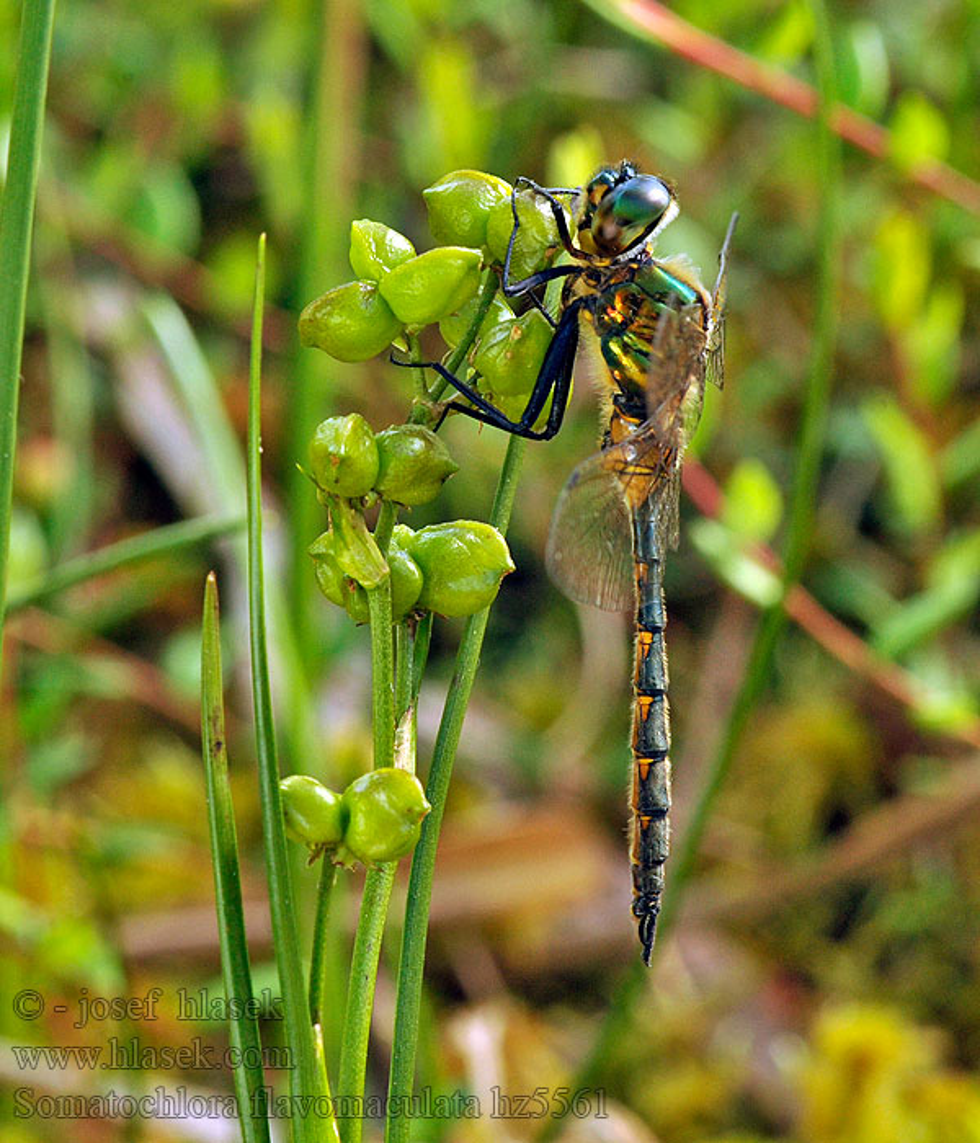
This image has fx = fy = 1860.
range to the grass blade at (231, 880)	118mm.
lens-to-green seed pod at (459, 565) distance	119mm.
